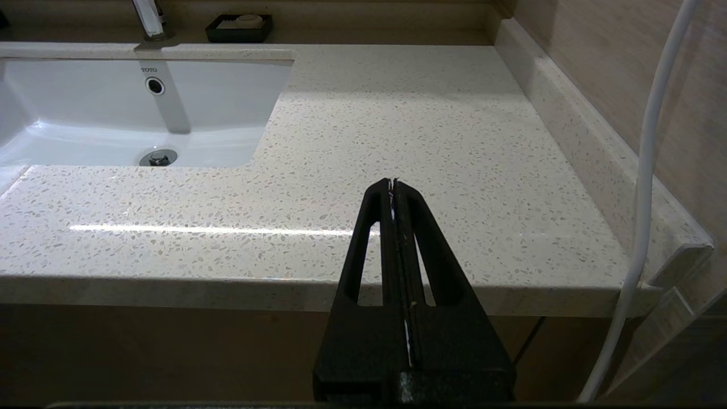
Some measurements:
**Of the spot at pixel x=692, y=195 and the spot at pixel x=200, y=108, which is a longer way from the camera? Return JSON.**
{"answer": "spot at pixel x=200, y=108"}

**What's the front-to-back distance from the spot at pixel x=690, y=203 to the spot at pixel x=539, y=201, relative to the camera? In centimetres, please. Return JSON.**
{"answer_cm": 6.9}

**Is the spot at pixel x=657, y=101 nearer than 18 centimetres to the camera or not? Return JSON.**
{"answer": false}

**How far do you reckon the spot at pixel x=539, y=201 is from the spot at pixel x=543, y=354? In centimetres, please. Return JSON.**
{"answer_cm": 14.1}

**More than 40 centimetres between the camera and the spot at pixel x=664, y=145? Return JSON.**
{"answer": false}

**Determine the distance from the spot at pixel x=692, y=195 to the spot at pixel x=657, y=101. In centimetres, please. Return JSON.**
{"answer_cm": 6.4}

